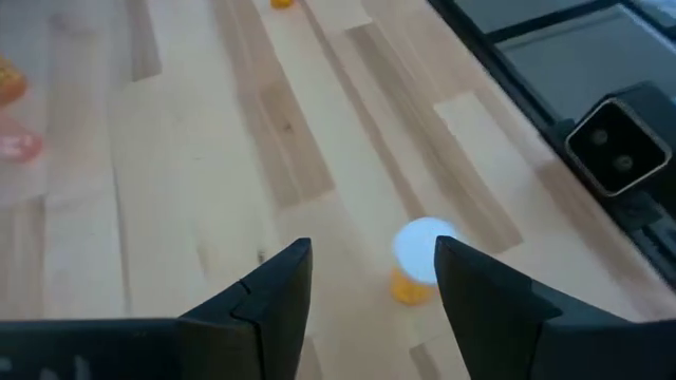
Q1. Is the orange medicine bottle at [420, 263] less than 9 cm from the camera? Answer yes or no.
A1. no

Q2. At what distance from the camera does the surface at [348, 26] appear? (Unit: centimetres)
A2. 28.7

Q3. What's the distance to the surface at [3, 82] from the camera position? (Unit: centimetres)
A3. 25.7

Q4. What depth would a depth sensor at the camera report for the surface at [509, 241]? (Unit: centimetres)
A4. 19.5

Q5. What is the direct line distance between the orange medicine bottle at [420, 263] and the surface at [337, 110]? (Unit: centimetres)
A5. 14.8

